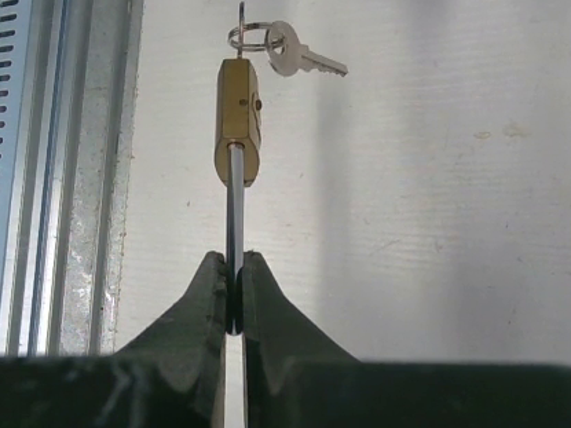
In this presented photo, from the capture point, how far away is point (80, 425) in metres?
0.031

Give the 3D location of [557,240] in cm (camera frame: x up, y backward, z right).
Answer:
(-1.1, -23.9, 11.7)

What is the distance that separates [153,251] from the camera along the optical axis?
29.6 centimetres

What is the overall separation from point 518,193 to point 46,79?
0.284 metres

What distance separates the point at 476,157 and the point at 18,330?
0.281m

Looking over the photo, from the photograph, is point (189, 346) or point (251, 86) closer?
point (189, 346)

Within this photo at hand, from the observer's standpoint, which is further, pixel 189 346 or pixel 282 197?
pixel 282 197

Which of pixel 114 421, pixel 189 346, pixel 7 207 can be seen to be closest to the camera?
pixel 114 421

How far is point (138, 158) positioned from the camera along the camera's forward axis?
0.305 metres

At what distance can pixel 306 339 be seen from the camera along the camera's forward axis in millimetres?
88

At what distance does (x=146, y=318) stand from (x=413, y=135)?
0.171 meters

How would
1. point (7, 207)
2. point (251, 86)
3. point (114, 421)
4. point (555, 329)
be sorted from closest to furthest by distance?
point (114, 421) < point (251, 86) < point (555, 329) < point (7, 207)

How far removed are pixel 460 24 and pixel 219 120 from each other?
16.8 centimetres

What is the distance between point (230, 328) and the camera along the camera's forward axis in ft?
0.376

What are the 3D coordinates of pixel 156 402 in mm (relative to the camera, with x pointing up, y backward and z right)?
(-14, -38, -9)

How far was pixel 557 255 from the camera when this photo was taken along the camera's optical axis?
23.9 cm

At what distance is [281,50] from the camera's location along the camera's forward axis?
18.8cm

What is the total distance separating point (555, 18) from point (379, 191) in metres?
0.110

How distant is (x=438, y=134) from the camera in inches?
10.16

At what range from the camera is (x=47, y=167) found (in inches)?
12.91

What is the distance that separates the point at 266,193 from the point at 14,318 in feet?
0.598

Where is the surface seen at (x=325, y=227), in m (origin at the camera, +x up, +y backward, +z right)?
(-0.007, -0.269, 0.019)

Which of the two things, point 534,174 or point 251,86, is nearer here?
point 251,86
